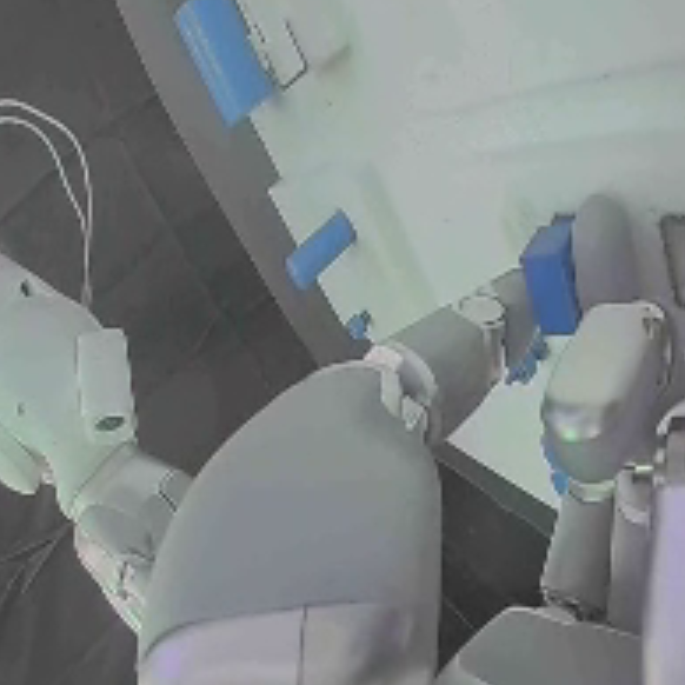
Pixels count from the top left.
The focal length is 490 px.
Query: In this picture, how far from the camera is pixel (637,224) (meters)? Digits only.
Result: 0.100
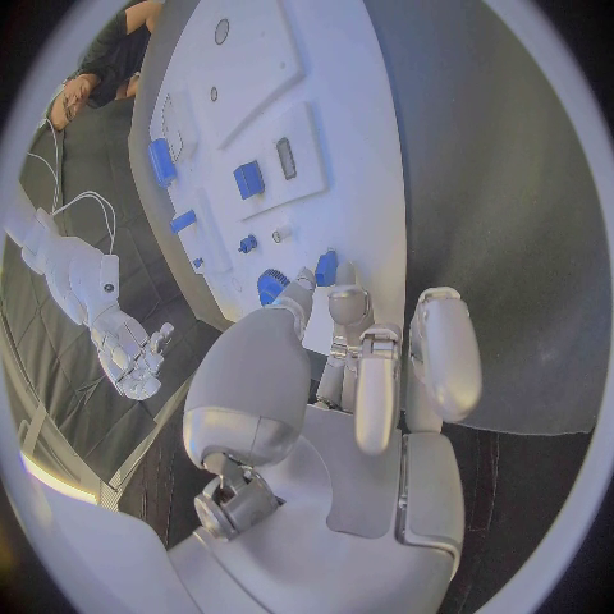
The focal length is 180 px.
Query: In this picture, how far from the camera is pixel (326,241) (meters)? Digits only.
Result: 0.138
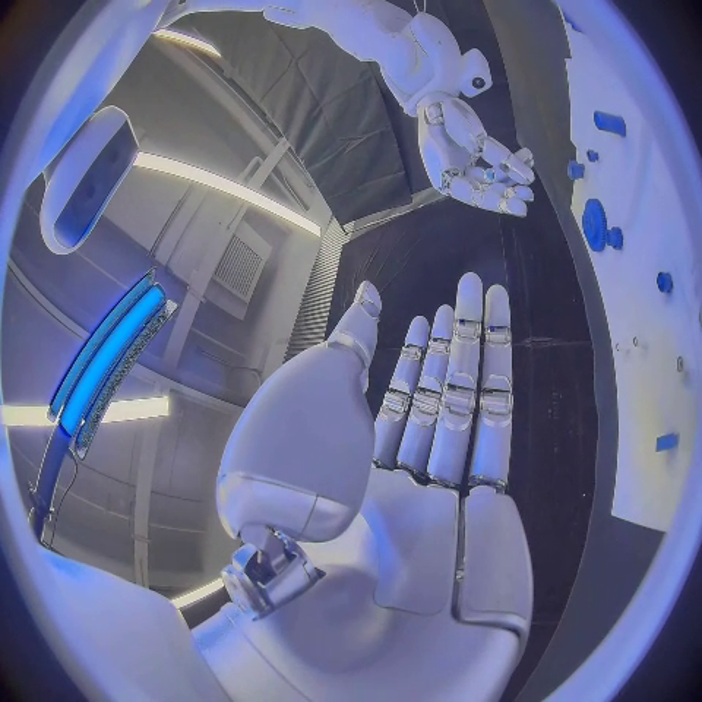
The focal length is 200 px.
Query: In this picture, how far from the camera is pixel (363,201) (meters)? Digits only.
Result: 1.158
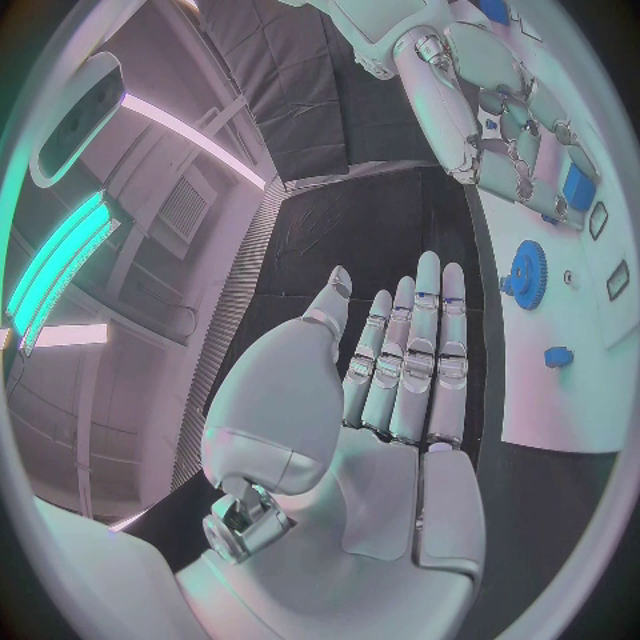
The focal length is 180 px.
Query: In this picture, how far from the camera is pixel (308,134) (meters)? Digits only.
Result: 0.944
